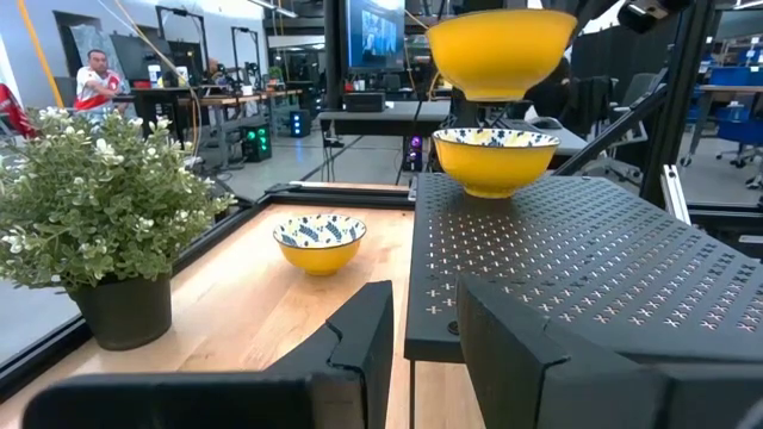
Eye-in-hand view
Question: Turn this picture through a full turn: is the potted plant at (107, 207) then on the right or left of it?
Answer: left

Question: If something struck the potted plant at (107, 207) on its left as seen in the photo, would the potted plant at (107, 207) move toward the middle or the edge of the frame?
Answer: the middle

